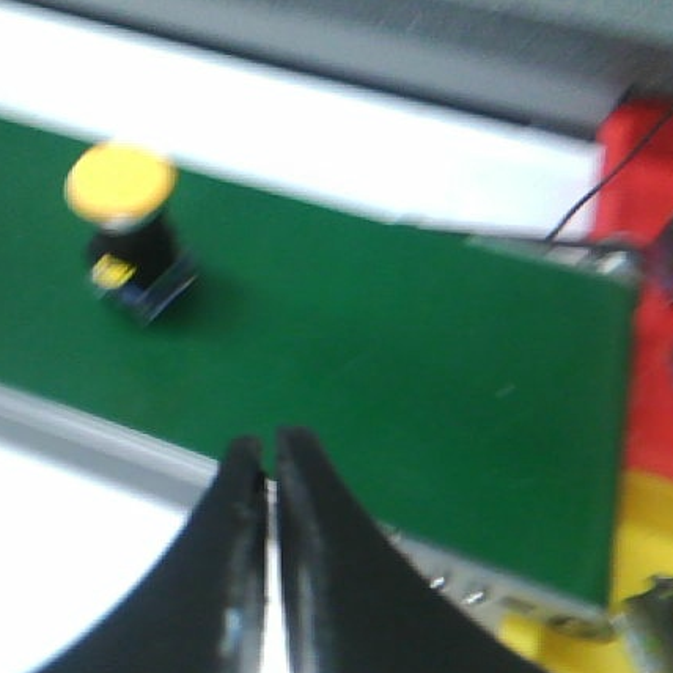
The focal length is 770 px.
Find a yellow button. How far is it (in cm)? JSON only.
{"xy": [117, 183], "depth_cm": 28.0}
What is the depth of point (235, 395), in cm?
30.9
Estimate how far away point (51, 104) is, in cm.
51.4
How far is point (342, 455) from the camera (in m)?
0.296
